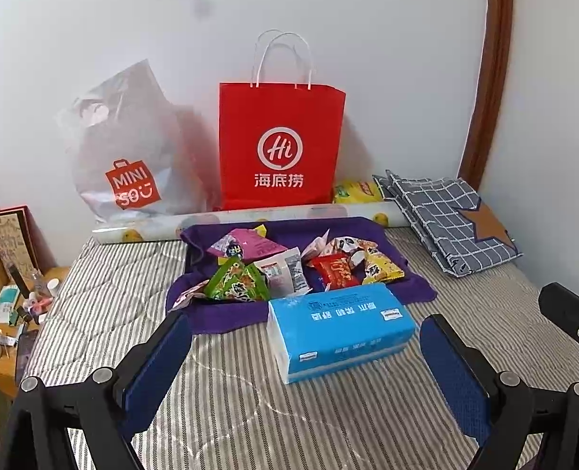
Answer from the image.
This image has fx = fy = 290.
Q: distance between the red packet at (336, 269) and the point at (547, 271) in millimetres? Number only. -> 560
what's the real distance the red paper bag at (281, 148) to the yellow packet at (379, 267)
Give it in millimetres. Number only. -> 286
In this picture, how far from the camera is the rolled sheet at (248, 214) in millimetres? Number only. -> 536
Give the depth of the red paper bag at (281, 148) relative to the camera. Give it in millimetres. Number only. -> 535
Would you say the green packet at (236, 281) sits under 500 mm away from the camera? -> yes
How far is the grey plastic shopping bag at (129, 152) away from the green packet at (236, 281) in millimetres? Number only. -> 301
